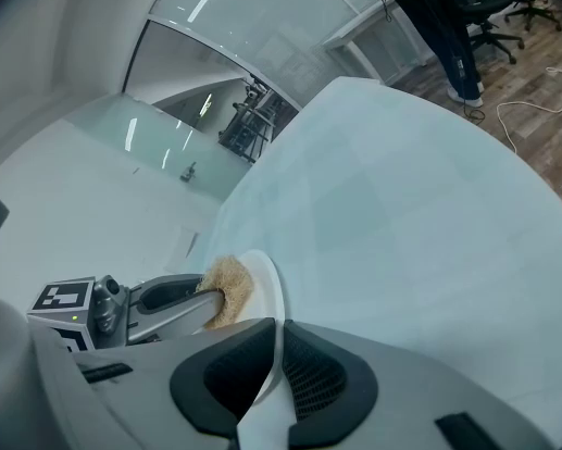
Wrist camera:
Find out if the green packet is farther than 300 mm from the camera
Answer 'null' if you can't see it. null
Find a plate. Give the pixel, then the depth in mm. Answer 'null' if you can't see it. (264, 295), 139 mm
